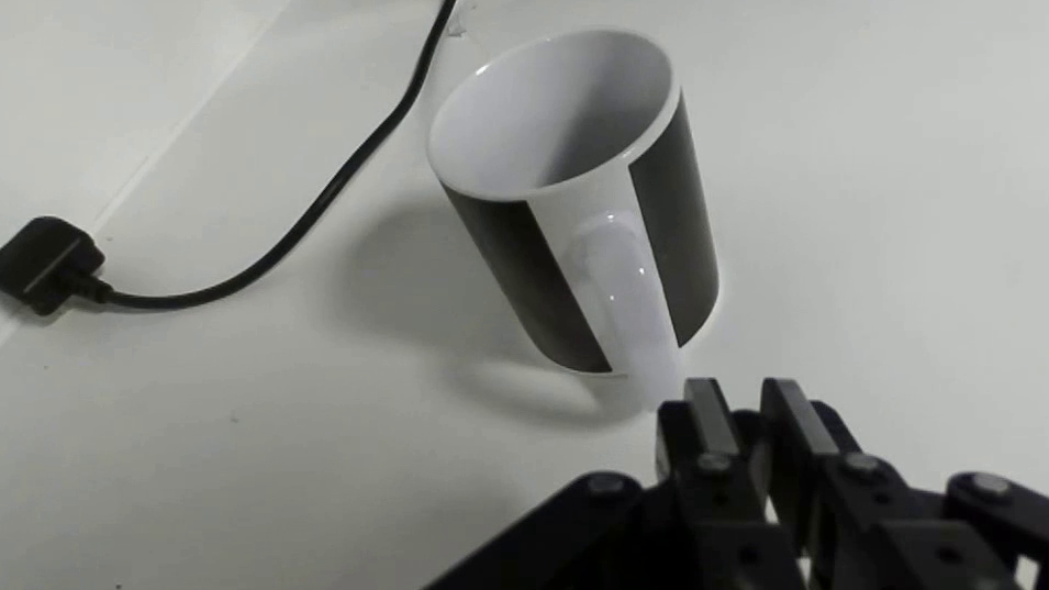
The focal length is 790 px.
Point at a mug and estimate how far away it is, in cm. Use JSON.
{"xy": [599, 242], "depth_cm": 23.8}
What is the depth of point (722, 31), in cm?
44.2
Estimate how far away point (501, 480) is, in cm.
29.6
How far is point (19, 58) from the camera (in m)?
0.461
